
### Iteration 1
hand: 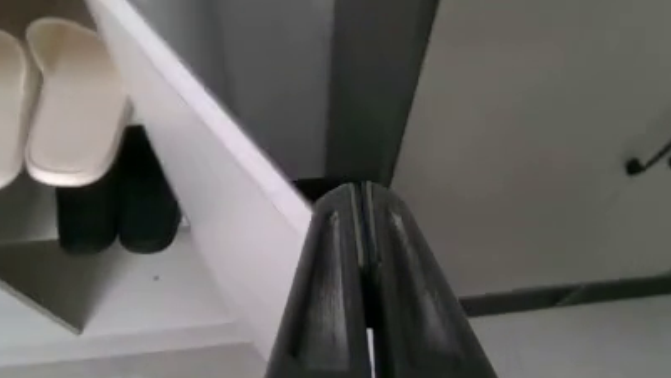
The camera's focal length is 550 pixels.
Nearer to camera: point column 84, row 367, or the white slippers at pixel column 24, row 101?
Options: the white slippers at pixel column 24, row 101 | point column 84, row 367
the white slippers at pixel column 24, row 101


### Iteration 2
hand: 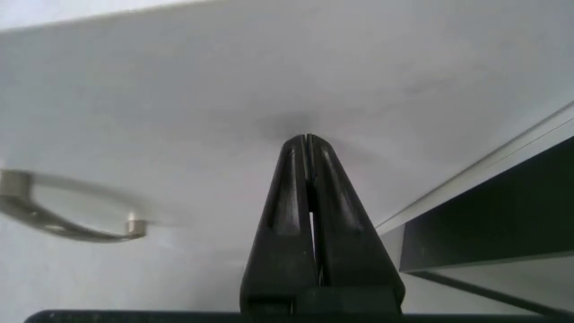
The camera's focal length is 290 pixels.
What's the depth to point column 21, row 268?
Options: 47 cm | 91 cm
91 cm

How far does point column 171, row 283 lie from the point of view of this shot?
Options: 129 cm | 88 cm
88 cm

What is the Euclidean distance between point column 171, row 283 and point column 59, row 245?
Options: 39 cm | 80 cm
39 cm

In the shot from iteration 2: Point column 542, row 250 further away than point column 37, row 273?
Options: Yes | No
No

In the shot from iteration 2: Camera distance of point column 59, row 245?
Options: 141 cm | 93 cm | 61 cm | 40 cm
93 cm

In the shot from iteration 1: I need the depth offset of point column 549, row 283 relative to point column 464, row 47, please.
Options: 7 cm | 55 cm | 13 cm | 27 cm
55 cm

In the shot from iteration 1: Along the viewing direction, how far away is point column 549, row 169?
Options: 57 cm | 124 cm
57 cm

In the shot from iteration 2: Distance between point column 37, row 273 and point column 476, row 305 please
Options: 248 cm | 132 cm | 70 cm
132 cm

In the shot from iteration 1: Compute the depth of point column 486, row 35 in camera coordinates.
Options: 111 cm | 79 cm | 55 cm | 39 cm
39 cm

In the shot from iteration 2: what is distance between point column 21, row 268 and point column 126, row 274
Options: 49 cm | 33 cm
33 cm

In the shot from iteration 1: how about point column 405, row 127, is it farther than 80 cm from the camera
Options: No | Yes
No

